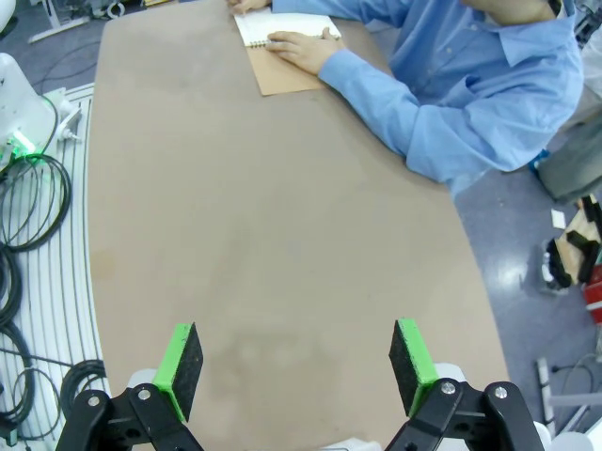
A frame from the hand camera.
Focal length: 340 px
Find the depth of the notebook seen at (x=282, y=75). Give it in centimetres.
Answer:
59.1 cm.
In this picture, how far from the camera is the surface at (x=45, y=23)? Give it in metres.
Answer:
1.588 m.
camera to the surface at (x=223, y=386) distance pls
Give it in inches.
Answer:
16.2 in.
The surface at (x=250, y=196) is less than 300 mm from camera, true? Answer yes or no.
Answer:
No.
